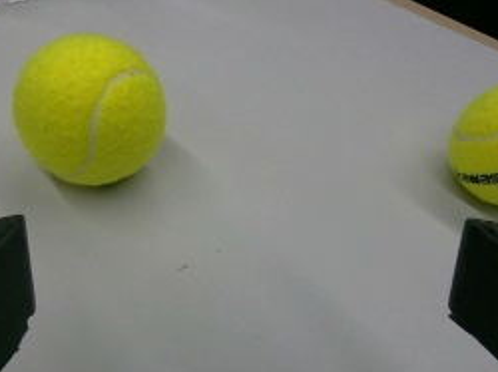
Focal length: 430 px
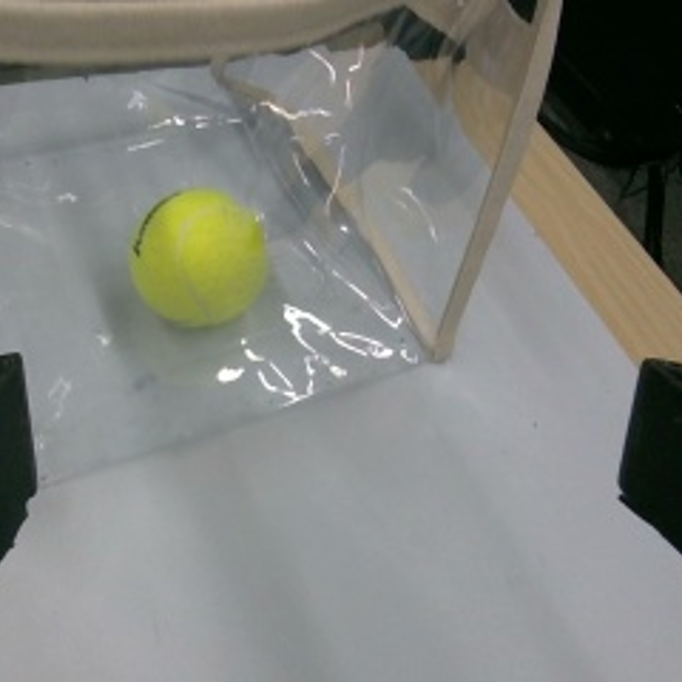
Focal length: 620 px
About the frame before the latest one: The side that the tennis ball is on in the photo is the left.
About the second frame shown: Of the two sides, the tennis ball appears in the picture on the left.
